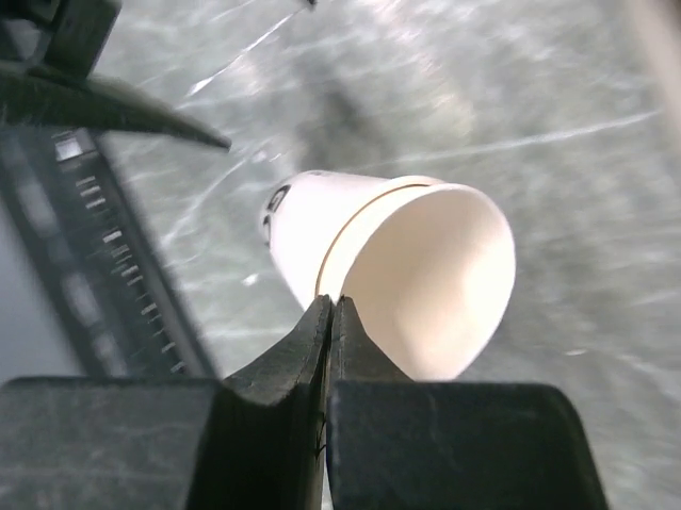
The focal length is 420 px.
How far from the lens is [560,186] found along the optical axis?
29.1 centimetres

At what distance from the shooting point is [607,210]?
0.283 metres

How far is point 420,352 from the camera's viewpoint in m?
0.187

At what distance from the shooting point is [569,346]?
0.297 meters

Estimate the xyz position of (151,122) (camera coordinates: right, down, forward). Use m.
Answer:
(-0.090, -0.063, 0.199)

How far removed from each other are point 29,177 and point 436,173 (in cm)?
41.6

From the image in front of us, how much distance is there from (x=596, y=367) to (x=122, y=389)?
335mm

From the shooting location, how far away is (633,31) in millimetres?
270

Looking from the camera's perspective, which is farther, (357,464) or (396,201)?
(396,201)

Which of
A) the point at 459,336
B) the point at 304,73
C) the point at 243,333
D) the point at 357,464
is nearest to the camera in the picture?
the point at 357,464

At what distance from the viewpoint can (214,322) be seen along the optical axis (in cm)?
38.6

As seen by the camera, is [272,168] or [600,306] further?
[272,168]

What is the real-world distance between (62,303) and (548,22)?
506 millimetres

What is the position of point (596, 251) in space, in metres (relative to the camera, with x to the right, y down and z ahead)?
(0.179, -0.002, 0.287)

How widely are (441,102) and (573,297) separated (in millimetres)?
172

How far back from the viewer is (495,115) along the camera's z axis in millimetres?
301

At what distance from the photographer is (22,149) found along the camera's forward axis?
1.438 feet

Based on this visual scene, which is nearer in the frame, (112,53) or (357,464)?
(357,464)

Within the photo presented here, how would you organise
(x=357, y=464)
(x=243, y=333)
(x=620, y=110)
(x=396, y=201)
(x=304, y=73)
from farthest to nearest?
1. (x=243, y=333)
2. (x=304, y=73)
3. (x=620, y=110)
4. (x=396, y=201)
5. (x=357, y=464)

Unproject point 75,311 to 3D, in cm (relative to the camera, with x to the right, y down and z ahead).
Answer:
(-27.2, 5.8, 43.2)

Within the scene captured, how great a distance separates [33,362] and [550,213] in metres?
0.527

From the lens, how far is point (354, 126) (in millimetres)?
333

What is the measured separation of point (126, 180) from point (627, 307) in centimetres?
43.7
